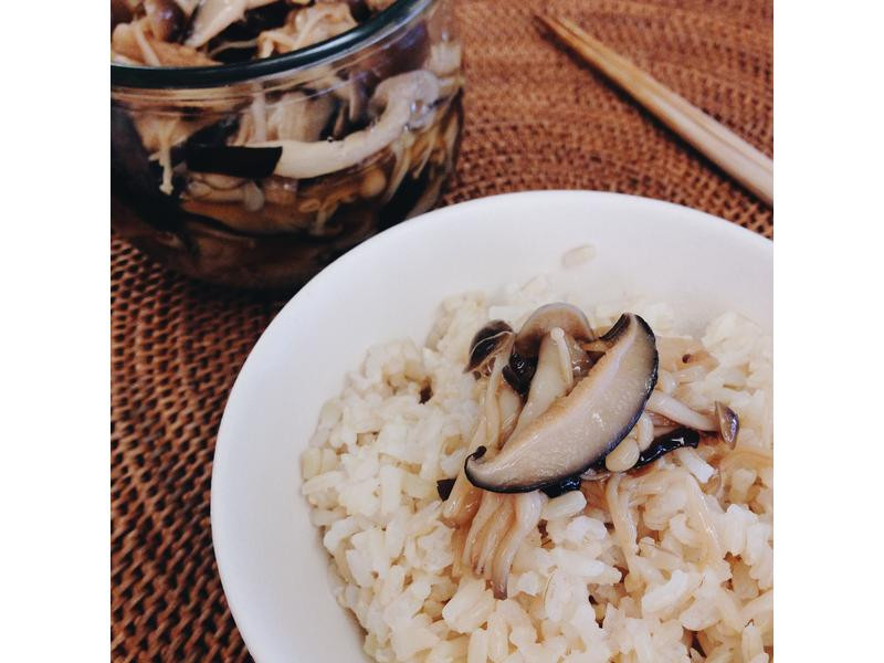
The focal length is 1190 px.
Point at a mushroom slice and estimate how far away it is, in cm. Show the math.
Position in the image: (368, 140)
Opposite edges: (282, 176), (437, 85)
Size in the image = √((437 - 282)² + (176 - 85)²) = 180 px
Actual size ≈ 4.5 cm
Depth = focal length · actual size / size in the image = 1190 · 4.5 / 180 = 29.8 cm
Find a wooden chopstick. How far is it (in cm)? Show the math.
Position in the image: (672, 109)
Opposite edges: (537, 14), (771, 185)
Size in the image = √((771 - 537)² + (185 - 14)²) = 290 px
Actual size ≈ 9.4 cm
Depth = focal length · actual size / size in the image = 1190 · 9.4 / 290 = 38.6 cm
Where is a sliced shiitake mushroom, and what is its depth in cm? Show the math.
Position in the image: (577, 418)
Opposite edges: (493, 491), (654, 347)
Size in the image = √((654 - 493)² + (491 - 347)²) = 216 px
Actual size ≈ 4.5 cm
Depth = focal length · actual size / size in the image = 1190 · 4.5 / 216 = 24.8 cm
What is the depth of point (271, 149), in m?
0.287
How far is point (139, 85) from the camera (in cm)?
27.6
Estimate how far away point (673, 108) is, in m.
0.392
